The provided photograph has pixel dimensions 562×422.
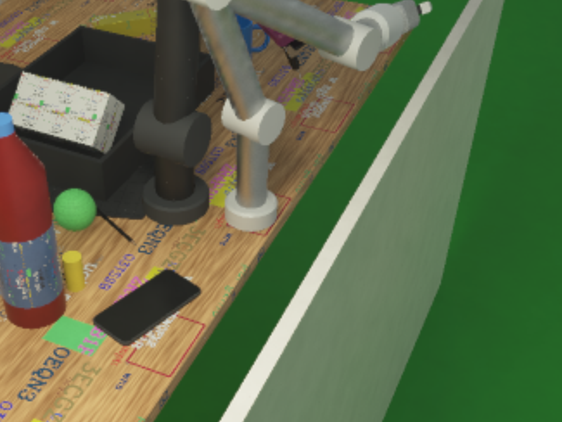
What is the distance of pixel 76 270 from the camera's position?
123.2 cm

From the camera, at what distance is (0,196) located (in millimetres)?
1051

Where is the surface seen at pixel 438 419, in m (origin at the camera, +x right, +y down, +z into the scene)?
(0.360, 0.480, 2.046)

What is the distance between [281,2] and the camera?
1.174 metres

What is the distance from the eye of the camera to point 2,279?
1145 mm

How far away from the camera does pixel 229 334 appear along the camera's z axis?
2.230m

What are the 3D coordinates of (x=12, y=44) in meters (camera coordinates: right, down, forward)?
(-0.572, -0.358, 1.865)

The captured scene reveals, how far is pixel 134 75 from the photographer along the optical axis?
1.759 m

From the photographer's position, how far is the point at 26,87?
4.996 ft

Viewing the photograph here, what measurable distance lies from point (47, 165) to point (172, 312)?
385 millimetres

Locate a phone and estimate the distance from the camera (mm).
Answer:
[146,306], 1224 mm

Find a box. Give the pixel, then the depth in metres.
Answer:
(66,113), 1.493 metres

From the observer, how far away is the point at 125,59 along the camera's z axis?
1.758m
